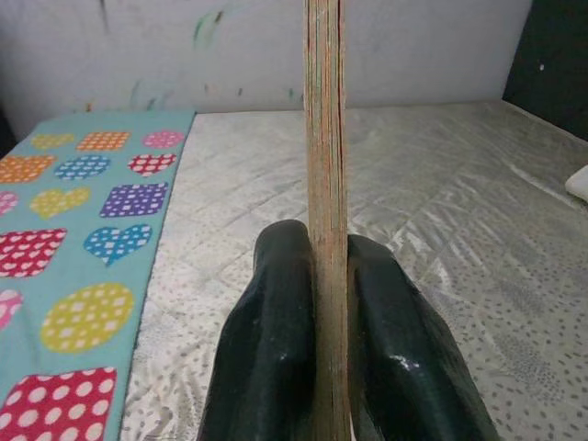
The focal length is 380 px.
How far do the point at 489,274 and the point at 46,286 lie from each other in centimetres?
73.6

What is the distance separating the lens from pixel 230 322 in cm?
6.7

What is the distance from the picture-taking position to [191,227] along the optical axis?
74.7cm

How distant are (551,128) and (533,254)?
728 millimetres

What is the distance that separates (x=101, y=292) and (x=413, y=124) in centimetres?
102.2

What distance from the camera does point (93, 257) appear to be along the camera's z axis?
0.67 meters

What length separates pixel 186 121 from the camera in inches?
46.87

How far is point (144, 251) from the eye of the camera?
0.68 meters

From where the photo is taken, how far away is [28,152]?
98.3 cm

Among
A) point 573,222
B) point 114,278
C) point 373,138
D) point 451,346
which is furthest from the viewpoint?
point 373,138

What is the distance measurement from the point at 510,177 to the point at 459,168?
0.12 meters

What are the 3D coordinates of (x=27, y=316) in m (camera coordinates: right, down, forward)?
(-0.406, 0.142, 0.557)

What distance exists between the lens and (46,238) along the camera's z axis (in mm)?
708

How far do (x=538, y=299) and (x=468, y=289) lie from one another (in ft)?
0.35

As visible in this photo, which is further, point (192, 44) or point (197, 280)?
point (192, 44)

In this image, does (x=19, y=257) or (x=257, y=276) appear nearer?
(x=257, y=276)

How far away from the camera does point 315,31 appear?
8.8cm

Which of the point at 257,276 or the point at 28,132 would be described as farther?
the point at 28,132

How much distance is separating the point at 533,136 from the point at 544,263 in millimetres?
650

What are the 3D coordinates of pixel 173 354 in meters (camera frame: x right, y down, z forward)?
(-0.171, 0.181, 0.509)

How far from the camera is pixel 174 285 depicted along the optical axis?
614mm

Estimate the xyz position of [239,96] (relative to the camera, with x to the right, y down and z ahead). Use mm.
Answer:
(-207, -427, 1289)

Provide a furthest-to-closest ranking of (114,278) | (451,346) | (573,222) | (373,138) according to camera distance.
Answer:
1. (373,138)
2. (573,222)
3. (114,278)
4. (451,346)
